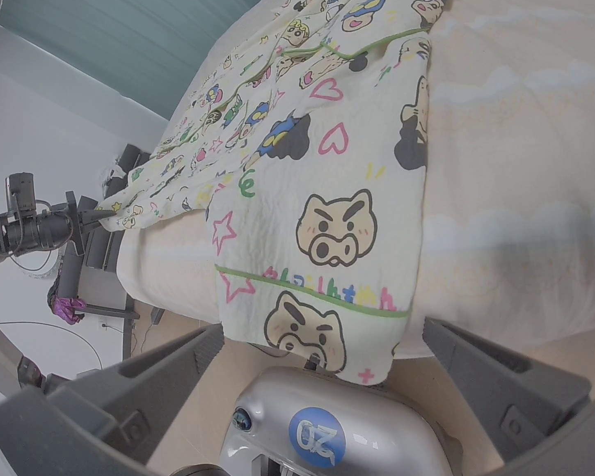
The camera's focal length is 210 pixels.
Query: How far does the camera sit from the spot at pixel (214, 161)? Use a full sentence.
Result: By my estimate, the spot at pixel (214, 161) is 23.3 centimeters from the camera.
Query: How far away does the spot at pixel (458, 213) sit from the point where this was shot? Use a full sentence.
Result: The camera is separated from the spot at pixel (458, 213) by 7.3 centimeters.
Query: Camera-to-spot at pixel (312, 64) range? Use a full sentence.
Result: The spot at pixel (312, 64) lies at roughly 14.9 centimeters from the camera.
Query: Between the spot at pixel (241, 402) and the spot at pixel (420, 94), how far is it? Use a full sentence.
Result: The estimated distance from the spot at pixel (241, 402) to the spot at pixel (420, 94) is 50.0 centimeters.
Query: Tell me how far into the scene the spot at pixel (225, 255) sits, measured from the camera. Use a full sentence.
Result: The spot at pixel (225, 255) has a depth from the camera of 13.0 centimeters.
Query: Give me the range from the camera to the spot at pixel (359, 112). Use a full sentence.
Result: The estimated depth of the spot at pixel (359, 112) from the camera is 10.9 centimeters.
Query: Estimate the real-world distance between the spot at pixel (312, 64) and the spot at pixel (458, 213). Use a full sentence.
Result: The spot at pixel (458, 213) lies at a distance from the spot at pixel (312, 64) of about 16.9 centimeters.
